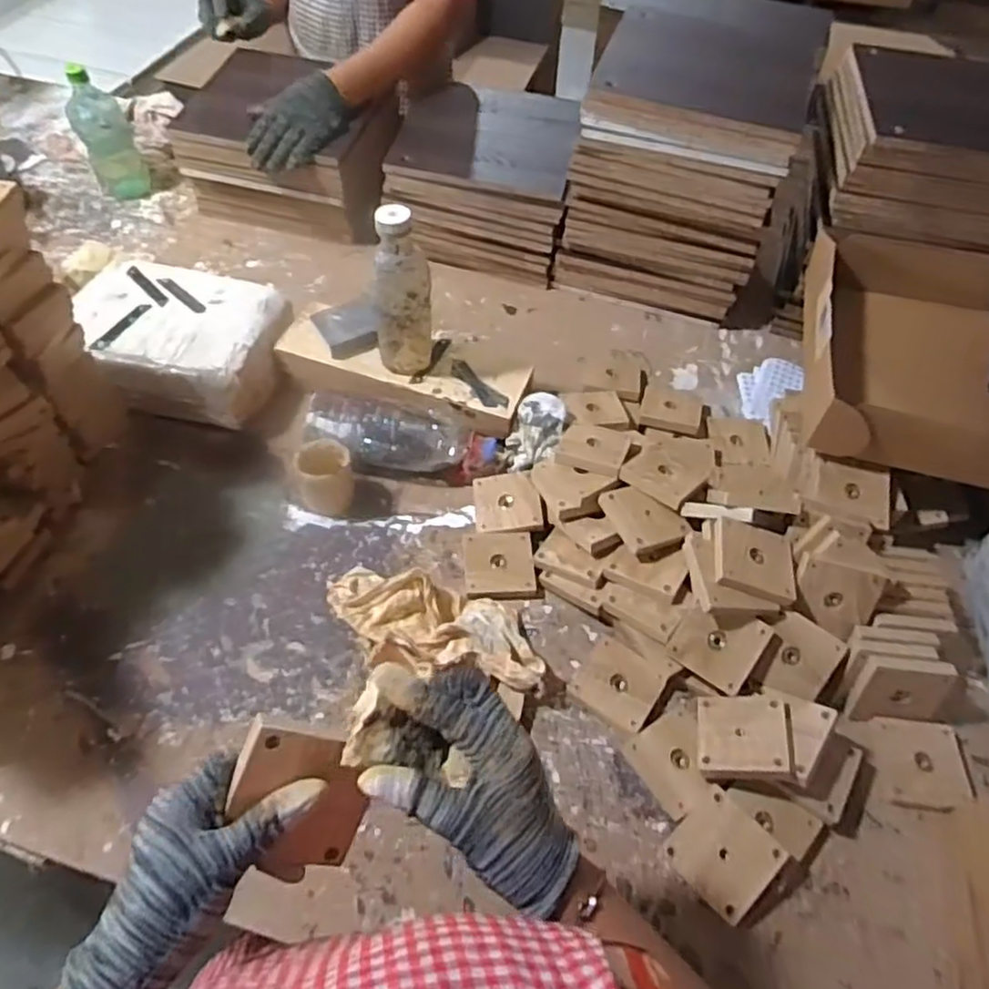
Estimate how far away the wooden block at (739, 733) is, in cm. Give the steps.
Edge pixels: (697, 739), (791, 739)
Physical size ≈ 9.1 cm
Apparent size = 791 - 697 = 94 px
Focal length ≈ 690 px
Depth = focal length · physical size / apparent size = 690 · 9.1 / 94 = 66.8 cm
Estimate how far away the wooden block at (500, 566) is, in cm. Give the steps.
Edge pixels: (463, 565), (534, 565)
Physical size ≈ 8.5 cm
Apparent size = 534 - 463 = 71 px
Depth = focal length · physical size / apparent size = 690 · 8.5 / 71 = 82.6 cm
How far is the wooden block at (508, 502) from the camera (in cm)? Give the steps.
Edge pixels: (473, 502), (541, 502)
Physical size ≈ 8.6 cm
Apparent size = 541 - 473 = 68 px
Depth = focal length · physical size / apparent size = 690 · 8.6 / 68 = 87.3 cm
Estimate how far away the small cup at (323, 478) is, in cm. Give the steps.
Edge pixels: (323, 438), (323, 516)
Physical size ≈ 9.5 cm
Apparent size = 516 - 438 = 78 px
Depth = focal length · physical size / apparent size = 690 · 9.5 / 78 = 84.0 cm
